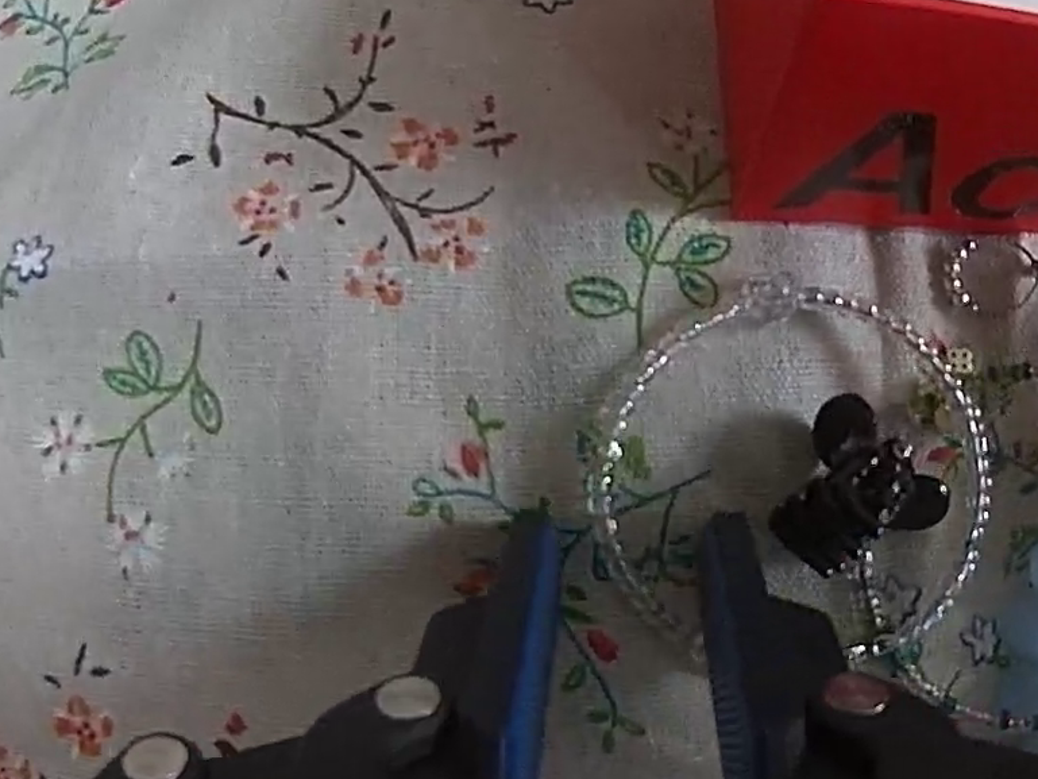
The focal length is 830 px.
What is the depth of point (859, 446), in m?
0.12
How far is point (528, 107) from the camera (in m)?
0.14
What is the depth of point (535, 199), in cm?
13.5
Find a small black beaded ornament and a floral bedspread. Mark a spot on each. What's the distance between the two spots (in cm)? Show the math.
Small black beaded ornament: pixel (865, 492), depth ≈ 11.2 cm
Floral bedspread: pixel (154, 155), depth ≈ 12.6 cm
Difference across the image ≈ 12.7 cm
Depth difference = 12.6 − 11.2 = 1.4 cm
Straight-line distance = √(difference across the image² + depth difference²) = √(12.7² + 1.4²) = 12.8 cm
